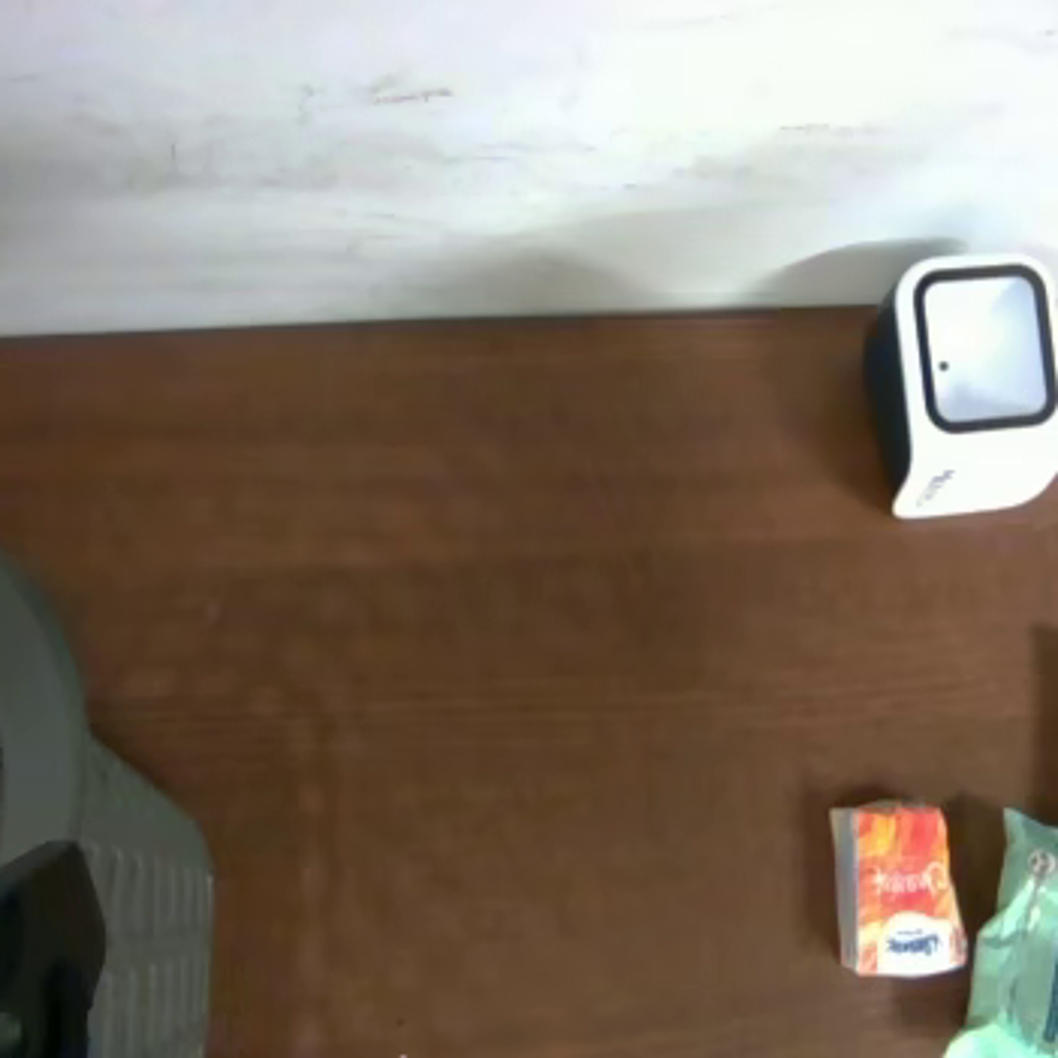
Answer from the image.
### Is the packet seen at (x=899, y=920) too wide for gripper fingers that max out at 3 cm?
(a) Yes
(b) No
a

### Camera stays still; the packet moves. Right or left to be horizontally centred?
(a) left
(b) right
a

